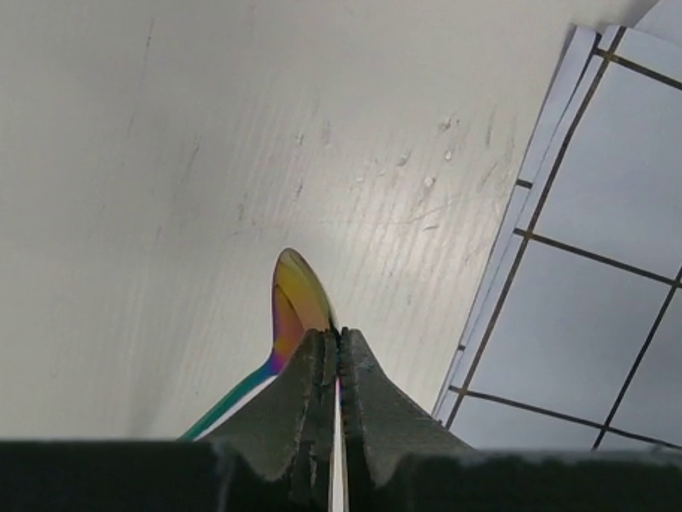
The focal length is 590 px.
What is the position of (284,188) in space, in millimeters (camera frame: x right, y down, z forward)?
(-24, -29, 253)

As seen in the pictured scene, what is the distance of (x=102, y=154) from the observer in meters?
0.241

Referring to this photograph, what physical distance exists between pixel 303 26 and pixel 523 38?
0.301 ft

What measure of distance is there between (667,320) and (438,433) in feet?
0.841

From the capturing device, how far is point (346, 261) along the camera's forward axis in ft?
0.867

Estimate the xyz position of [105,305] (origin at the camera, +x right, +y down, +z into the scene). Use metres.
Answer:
(-0.105, 0.022, 0.258)

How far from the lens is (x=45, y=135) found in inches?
9.31

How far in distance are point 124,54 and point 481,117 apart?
0.149 m

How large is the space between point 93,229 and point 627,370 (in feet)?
0.867

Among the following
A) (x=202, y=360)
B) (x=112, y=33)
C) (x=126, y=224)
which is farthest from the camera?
(x=202, y=360)

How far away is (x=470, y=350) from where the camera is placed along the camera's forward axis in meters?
0.281

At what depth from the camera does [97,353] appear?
26.3cm

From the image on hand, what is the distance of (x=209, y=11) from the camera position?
0.758 feet

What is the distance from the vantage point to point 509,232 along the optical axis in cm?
26.8

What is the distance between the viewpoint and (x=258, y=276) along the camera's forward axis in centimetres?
26.2

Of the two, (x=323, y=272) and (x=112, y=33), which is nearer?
(x=112, y=33)

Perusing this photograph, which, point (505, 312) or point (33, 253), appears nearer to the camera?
point (33, 253)

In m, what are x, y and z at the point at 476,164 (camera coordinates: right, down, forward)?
(0.060, -0.040, 0.259)

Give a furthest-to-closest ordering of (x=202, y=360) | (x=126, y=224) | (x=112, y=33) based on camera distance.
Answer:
(x=202, y=360) → (x=126, y=224) → (x=112, y=33)

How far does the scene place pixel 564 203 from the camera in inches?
10.50

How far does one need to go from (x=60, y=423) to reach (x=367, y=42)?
0.220 m

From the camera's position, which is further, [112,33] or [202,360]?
[202,360]
